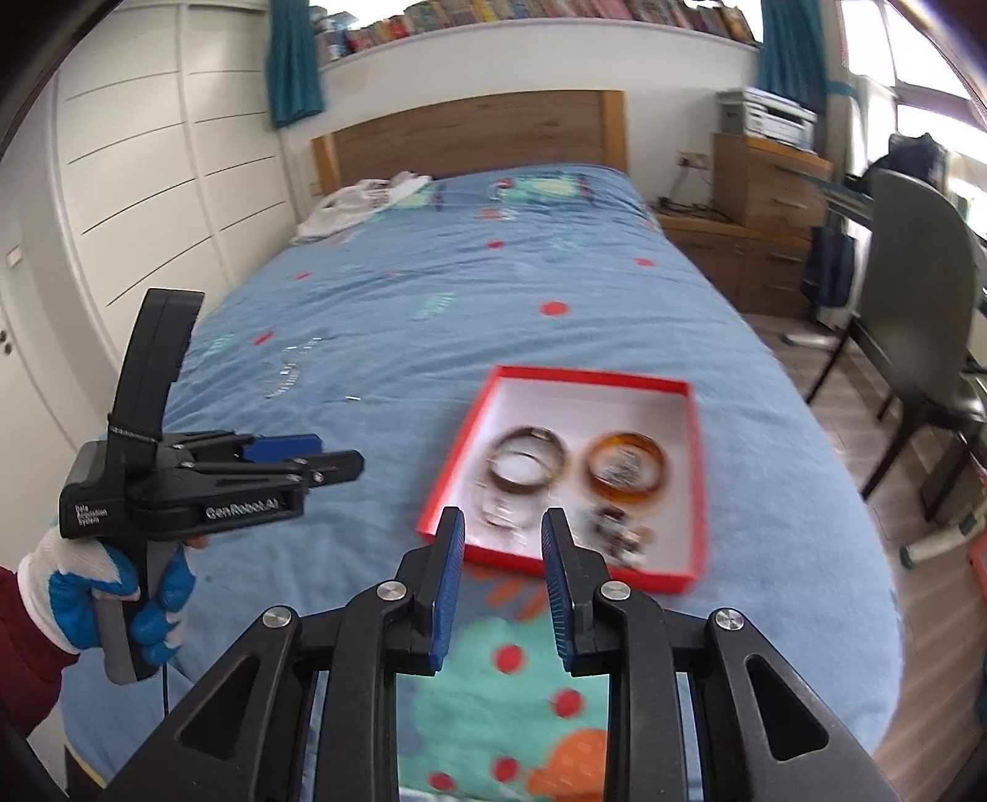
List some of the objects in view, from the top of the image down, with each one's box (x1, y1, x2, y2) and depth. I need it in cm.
wooden drawer cabinet: [714, 134, 832, 239]; 107.9 cm
white cloth: [291, 172, 432, 245]; 131.1 cm
wooden drawer cabinet: [666, 229, 746, 305]; 133.9 cm
wooden drawer cabinet: [735, 240, 810, 318]; 134.6 cm
red and white tray: [418, 366, 707, 593]; 38.6 cm
dark brown bangle: [487, 426, 568, 495]; 36.3 cm
dark brown bangle: [584, 432, 669, 505]; 30.3 cm

